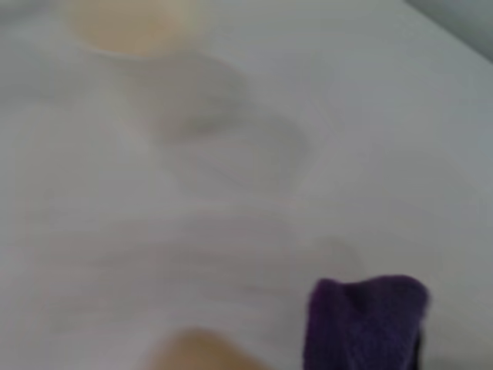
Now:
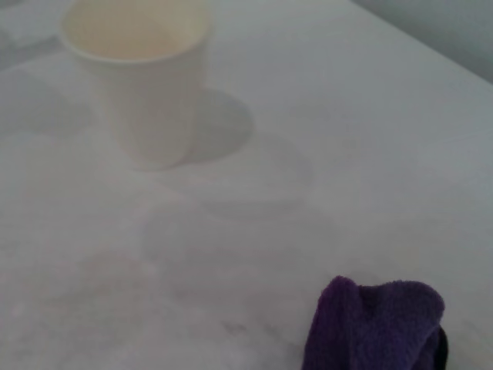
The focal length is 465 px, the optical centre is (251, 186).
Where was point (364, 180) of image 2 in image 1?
[389, 162]
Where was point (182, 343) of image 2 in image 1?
[227, 303]
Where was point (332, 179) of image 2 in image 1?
[359, 159]
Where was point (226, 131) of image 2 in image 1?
[263, 108]
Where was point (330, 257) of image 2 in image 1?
[354, 234]
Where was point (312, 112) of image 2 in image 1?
[344, 90]
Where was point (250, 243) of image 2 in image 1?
[284, 219]
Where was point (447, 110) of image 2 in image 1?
[473, 92]
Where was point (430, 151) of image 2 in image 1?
[453, 134]
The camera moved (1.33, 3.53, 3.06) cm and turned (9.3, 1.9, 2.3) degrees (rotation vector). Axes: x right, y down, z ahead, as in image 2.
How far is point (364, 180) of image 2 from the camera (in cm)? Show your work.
In image 1: (389, 162)
Lens distortion: small
Corrected for the turn = (389, 162) rotated by (-9.3, -1.9, -2.3) degrees = (373, 232)
Parallax in y = 232 - 180 = 52 px
Pixels from centre = 232 - 186 = 46 px
Depth = (focal length * move down - pixels from centre * move ahead) / parallax = (465 * 3.53 - 46 * 3.06) / 52 = (1641.45 - 140.76) / 52 = 1500.69 / 52 = 28.9 cm
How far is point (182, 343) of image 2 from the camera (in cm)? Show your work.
In image 1: (227, 303)
Lens distortion: small
Corrected for the turn = (227, 303) rotated by (-9.3, -1.9, -2.3) degrees = (216, 389)
Parallax in y = 389 - 343 = 46 px
Pixels from centre = 389 - 186 = 203 px
Depth = (focal length * move down - pixels from centre * move ahead) / parallax = (465 * 3.53 - 203 * 3.06) / 46 = (1641.45 - 621.18) / 46 = 1020.27 / 46 = 22.2 cm
